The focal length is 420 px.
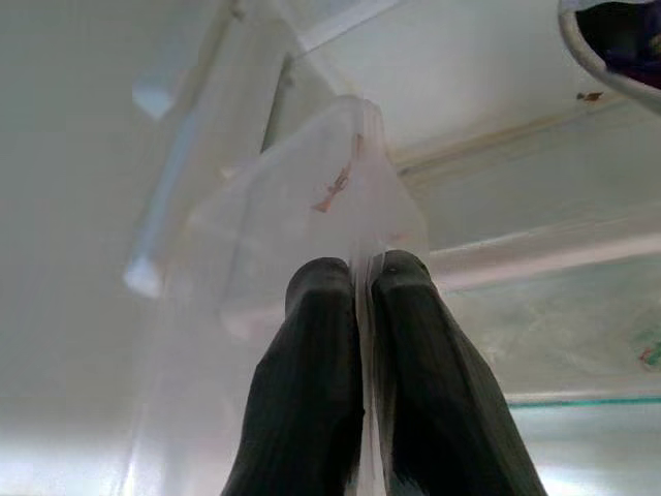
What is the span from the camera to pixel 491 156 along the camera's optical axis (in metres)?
0.413

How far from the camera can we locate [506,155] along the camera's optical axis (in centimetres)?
40.6

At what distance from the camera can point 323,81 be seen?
1.216 ft

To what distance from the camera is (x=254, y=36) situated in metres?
0.295

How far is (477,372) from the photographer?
0.205 feet

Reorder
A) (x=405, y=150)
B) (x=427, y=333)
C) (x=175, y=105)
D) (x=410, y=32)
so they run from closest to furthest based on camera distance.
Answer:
(x=427, y=333) → (x=175, y=105) → (x=410, y=32) → (x=405, y=150)

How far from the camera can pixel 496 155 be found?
41.1cm

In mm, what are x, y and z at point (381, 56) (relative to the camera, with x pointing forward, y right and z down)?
(348, 44, -160)

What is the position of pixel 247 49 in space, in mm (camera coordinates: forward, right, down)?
(284, -56, -135)

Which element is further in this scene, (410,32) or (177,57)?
(410,32)

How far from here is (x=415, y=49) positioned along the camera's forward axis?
33.9 centimetres

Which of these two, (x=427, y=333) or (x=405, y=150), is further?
(x=405, y=150)

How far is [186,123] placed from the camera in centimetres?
21.9

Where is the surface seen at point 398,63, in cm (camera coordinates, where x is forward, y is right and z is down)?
(35.1, 5.9, -15.5)

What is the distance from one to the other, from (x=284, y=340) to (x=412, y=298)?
0.023 metres

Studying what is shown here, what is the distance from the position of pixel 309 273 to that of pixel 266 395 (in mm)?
30

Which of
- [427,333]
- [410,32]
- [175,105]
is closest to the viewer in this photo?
[427,333]

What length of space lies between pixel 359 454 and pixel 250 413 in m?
0.018

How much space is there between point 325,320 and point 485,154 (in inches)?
15.59

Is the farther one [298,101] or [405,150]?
[405,150]

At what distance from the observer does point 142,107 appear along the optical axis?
20.4 centimetres

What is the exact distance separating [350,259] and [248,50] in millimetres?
243

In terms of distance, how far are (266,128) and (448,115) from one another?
19.4 centimetres
